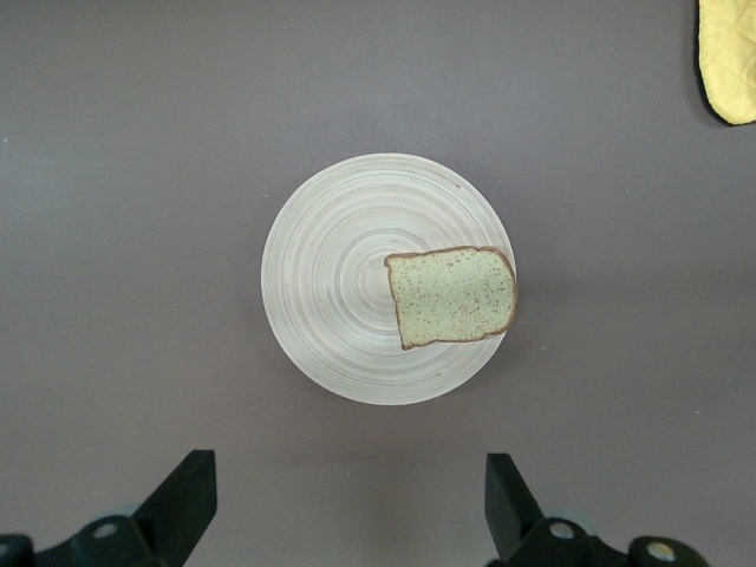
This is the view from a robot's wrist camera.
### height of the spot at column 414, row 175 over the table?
around 3.0 cm

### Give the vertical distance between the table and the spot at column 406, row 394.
around 2.6 cm

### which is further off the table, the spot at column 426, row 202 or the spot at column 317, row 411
the spot at column 426, row 202

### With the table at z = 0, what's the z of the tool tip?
around 41.0 cm

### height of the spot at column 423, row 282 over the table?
around 3.3 cm

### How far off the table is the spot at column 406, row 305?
around 2.8 cm

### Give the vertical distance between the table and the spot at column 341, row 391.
around 2.7 cm

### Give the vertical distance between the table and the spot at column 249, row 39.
around 0.0 cm

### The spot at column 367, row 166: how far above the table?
around 3.1 cm

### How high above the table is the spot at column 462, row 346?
around 3.3 cm

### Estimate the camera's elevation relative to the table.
around 55.8 cm

